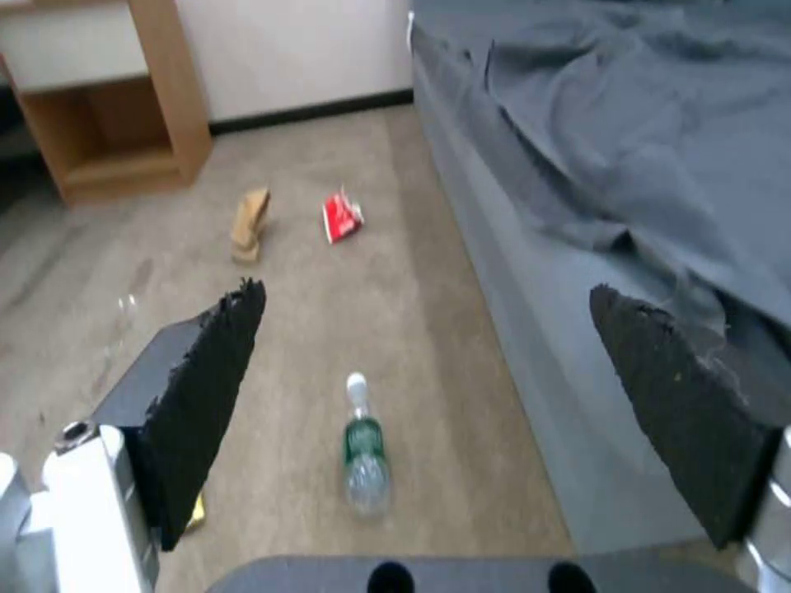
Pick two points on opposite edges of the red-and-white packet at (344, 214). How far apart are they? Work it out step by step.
True span: about 10.0 cm
Endpoints: (324, 221), (360, 209)
Apparent span = sqrt((360 - 324)^2 + (221 - 209)^2) = 38 px
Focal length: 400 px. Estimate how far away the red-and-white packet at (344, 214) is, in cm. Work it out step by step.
Distance = focal length * true span / apparent span = 400 * 10.0 / 38 = 105.3 cm
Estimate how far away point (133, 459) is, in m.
0.06
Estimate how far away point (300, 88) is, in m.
1.64
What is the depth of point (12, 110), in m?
1.25
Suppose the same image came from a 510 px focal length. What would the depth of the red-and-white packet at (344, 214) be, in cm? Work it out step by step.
Distance = focal length * true span / apparent span = 510 * 10.0 / 38 = 134.2 cm
